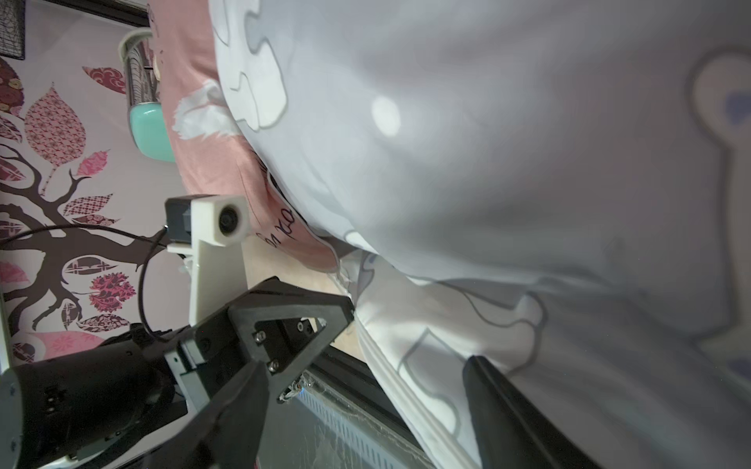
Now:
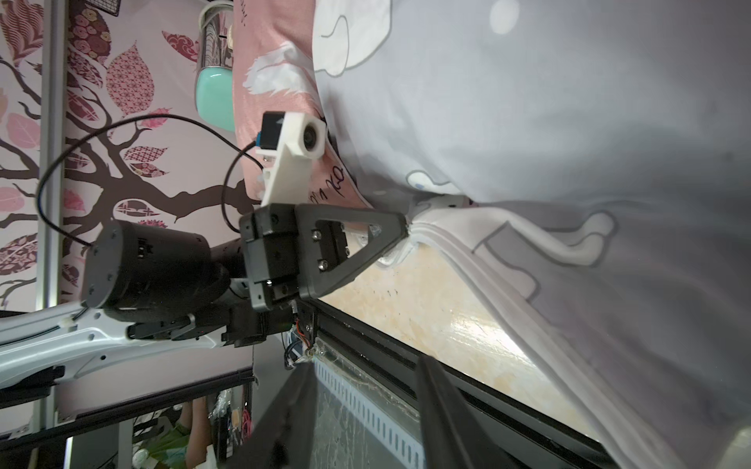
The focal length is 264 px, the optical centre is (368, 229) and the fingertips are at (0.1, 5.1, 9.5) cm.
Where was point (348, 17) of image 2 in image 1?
[248, 76]
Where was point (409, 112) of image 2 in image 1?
[327, 182]
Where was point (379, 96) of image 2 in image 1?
[299, 158]
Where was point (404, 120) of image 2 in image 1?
[326, 186]
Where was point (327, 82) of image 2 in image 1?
[250, 132]
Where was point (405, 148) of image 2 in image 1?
[335, 210]
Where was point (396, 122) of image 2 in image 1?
[319, 186]
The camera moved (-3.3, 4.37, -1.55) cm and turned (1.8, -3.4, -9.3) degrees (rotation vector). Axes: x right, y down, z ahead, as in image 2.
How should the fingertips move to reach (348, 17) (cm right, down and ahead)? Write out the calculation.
In image 1: (248, 76)
Lens distortion: small, but non-square pixels can throw off triangulation
Depth by eye ≈ 17.9 cm
Right of the camera ≈ -1.4 cm
Down from the camera ≈ -13.5 cm
Offset = (right, down, depth) − fingertips = (-1.4, -13.5, 17.9) − (0.1, 5.1, 9.5) = (-1.5, -18.6, 8.4) cm
Between the fingers? no
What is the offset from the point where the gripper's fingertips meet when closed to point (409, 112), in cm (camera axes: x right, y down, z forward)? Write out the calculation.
In image 1: (327, 182)
Lens distortion: small, but non-square pixels can throw off triangulation
Depth by eye ≈ 15.9 cm
Right of the camera ≈ 2.5 cm
Down from the camera ≈ -6.6 cm
Offset = (right, down, depth) − fingertips = (2.5, -6.6, 15.9) − (0.1, 5.1, 9.5) = (2.4, -11.7, 6.4) cm
Between the fingers? no
